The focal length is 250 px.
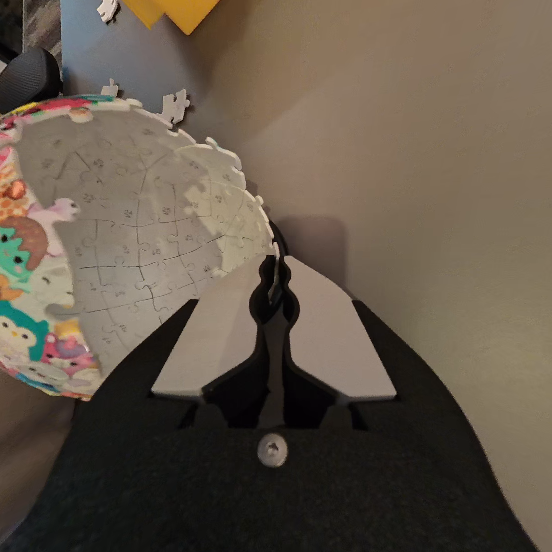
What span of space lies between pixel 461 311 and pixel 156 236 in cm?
16.9

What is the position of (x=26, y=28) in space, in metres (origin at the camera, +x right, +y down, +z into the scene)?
(-2.152, -2.133, 2.160)

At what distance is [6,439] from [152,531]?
0.914ft

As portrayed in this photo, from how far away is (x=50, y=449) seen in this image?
23.6 centimetres

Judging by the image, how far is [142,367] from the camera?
0.07 meters

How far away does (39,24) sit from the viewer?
204.3cm

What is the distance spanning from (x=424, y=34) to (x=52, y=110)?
0.18 metres

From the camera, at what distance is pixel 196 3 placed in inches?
7.96

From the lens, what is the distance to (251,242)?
0.15m

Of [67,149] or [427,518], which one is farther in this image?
[67,149]

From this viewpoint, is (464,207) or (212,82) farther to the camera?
(212,82)

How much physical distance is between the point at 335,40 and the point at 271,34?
53 mm

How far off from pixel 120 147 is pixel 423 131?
151mm

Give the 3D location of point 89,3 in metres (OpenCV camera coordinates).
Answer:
(-0.224, -0.327, 0.301)

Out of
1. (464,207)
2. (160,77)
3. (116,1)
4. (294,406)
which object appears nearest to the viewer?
(464,207)

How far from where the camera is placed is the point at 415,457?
48 mm

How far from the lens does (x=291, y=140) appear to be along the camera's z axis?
172mm

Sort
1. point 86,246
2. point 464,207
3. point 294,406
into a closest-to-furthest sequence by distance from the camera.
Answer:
point 86,246, point 464,207, point 294,406

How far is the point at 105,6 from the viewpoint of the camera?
281 millimetres

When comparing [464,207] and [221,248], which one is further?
[221,248]

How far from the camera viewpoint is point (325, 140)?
162 mm

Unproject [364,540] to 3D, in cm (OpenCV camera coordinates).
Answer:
(1.4, 4.1, 3.8)

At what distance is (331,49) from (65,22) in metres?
0.39
